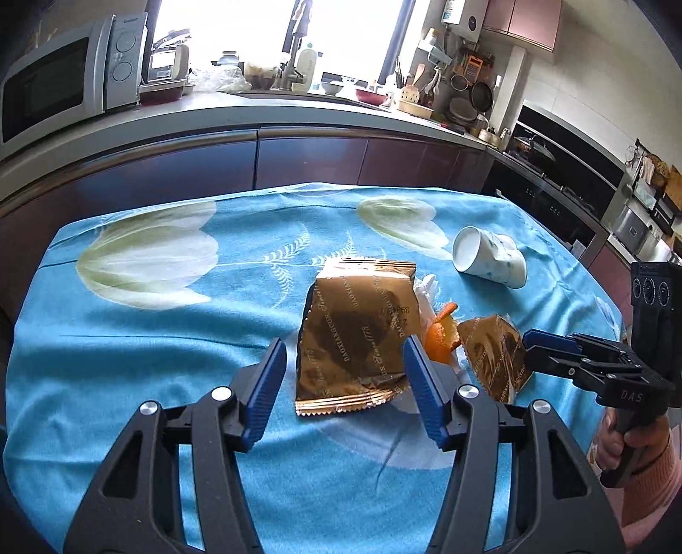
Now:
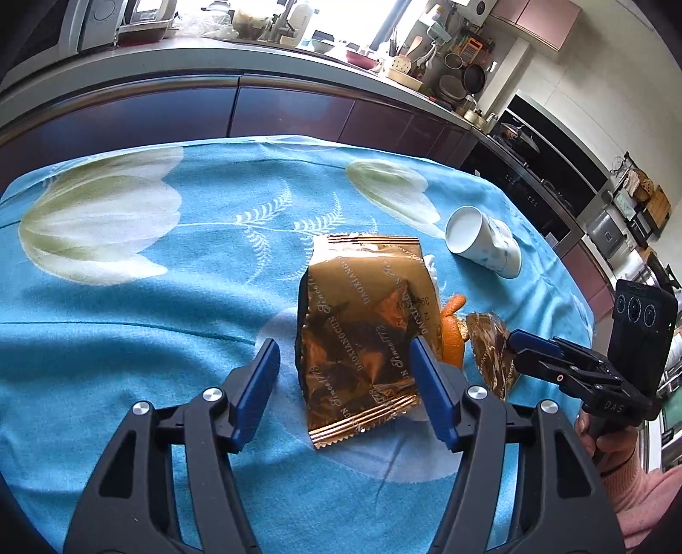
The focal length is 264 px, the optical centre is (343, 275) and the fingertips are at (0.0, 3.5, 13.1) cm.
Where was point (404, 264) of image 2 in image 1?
[393, 281]
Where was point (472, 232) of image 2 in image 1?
[473, 250]
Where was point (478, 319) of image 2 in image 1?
[476, 324]
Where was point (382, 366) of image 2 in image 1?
[367, 361]
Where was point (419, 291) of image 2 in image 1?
[401, 301]
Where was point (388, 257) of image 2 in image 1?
[380, 275]
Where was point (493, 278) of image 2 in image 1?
[503, 290]
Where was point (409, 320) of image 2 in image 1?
[391, 324]
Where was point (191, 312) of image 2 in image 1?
[229, 329]
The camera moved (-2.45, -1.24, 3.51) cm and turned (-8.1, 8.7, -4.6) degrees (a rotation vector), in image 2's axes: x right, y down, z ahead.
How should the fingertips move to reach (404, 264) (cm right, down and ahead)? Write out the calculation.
Match in image 1: (393, 281)
Lens distortion: small
Corrected for the turn = (393, 281) rotated by (8.1, -8.7, 4.6) degrees = (353, 246)
Shift in x = 353 - 404 = -51 px
Pixels from centre = 353 - 343 = 10 px
Depth = (focal length × move right - pixels from centre × move ahead) / shift = (264 × (-2.45) - 10 × 3.51) / (-51) = (-646.8 - 35.1) / (-51) = -681.9 / (-51) = 13.4 cm
Right of the camera = (x - centre x) × depth / focal length = (404 - 343) × 13.4 / 264 = 3.1 cm
Down from the camera = (y - centre y) × depth / focal length = (264 - 275) × 13.4 / 264 = -0.6 cm
From the fingertips = (right, down, depth) - fingertips = (3.1, -0.6, 13.4) - (0.0, 3.5, 13.1) = (3.1, -4.1, 0.3) cm
If I closed now, would that point be between the fingertips? no
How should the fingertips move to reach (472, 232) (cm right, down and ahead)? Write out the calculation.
Match in image 1: (473, 250)
Lens distortion: small
Corrected for the turn = (473, 250) rotated by (8.1, -8.7, 4.6) degrees = (431, 223)
Shift in x = 431 - 472 = -41 px
Pixels from centre = 431 - 343 = 88 px
Depth = (focal length × move right - pixels from centre × move ahead) / shift = (264 × (-2.45) - 88 × 3.51) / (-41) = (-646.8 - 308.88) / (-41) = -955.68 / (-41) = 23.3 cm
Right of the camera ≈ 12.6 cm
Down from the camera ≈ -4.1 cm
From the fingertips = (right, down, depth) - fingertips = (12.6, -4.1, 23.3) - (0.0, 3.5, 13.1) = (12.6, -7.6, 10.2) cm
If I closed now, would that point be between the fingertips? no
